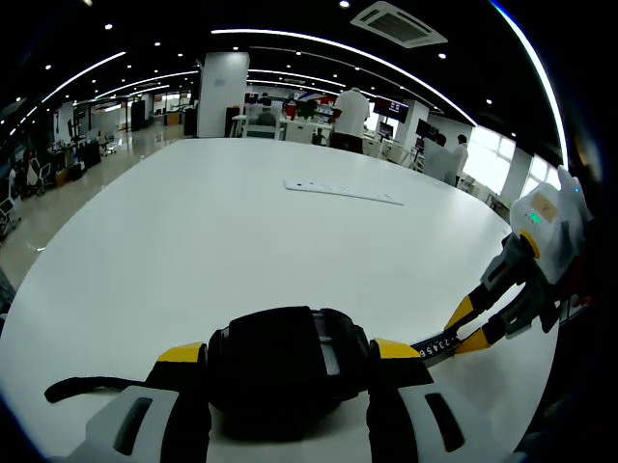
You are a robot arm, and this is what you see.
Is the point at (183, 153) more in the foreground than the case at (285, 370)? No.
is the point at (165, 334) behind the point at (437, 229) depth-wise No.
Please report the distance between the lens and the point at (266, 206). 12.3 inches.
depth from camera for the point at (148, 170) 16.0 inches.
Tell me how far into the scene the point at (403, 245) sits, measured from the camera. 11.2 inches.
